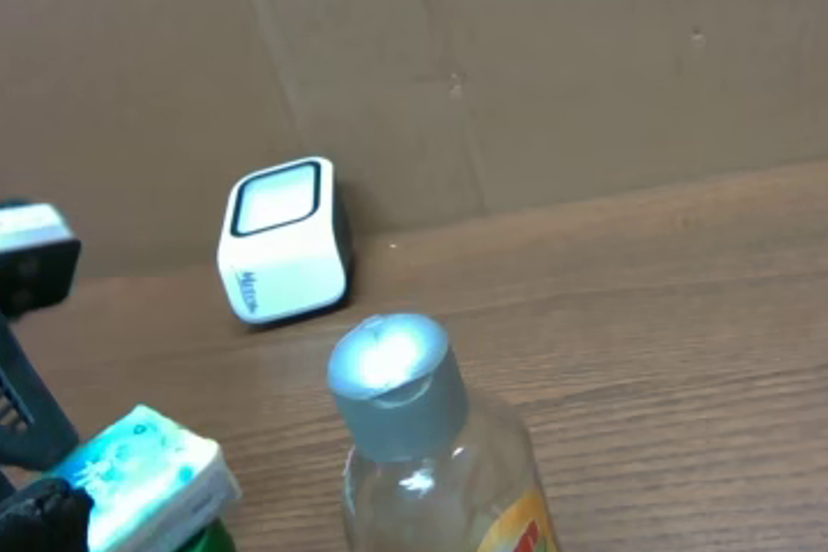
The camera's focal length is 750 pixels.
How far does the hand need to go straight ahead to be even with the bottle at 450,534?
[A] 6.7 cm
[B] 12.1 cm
[A]

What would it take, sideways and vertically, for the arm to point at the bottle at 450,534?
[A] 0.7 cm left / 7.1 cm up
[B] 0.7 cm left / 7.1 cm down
[B]

